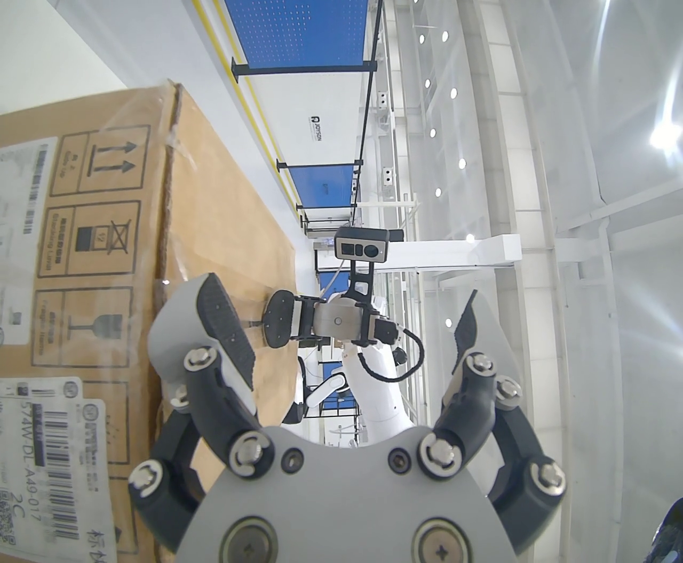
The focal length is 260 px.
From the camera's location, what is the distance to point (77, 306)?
9.9cm

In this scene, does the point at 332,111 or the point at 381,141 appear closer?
the point at 332,111

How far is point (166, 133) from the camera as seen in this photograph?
0.373ft

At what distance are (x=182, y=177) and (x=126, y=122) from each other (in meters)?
0.034

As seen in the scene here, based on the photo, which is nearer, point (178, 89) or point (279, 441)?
point (279, 441)

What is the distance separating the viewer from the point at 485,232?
21.590 ft

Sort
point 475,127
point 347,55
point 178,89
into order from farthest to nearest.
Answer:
point 475,127 → point 347,55 → point 178,89

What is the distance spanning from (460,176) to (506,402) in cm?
787.9

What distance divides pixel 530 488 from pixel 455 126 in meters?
8.508

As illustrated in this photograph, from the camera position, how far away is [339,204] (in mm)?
4608

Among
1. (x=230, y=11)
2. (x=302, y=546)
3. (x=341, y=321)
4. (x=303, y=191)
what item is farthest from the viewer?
(x=303, y=191)

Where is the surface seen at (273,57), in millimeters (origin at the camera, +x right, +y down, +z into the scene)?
(-586, -1776, 1919)

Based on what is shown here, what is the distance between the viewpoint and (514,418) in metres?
0.073

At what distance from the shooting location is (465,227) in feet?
22.051

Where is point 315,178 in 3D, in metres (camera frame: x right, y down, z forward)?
(-0.465, -1.535, 3.758)

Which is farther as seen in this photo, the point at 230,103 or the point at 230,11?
the point at 230,103

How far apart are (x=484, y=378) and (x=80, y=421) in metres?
0.150

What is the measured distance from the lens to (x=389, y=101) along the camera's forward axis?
6.845m

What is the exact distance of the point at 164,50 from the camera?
1.191m

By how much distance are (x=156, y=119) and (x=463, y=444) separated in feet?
0.567

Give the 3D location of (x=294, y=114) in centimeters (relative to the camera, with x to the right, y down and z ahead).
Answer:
(-52.8, -169.0, 250.9)

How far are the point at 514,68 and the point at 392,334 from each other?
8.874 metres

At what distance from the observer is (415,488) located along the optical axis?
0.056m
